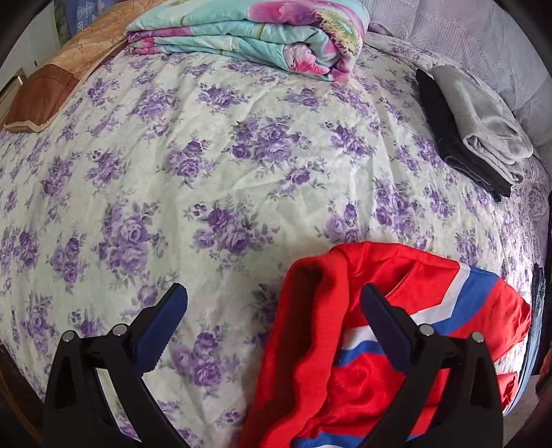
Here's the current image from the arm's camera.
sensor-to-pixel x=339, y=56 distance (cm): 21.1
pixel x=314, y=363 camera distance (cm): 11.7
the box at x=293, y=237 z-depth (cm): not in frame
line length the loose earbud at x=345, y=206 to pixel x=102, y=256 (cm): not in the image
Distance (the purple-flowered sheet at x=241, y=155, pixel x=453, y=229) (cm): 28.5
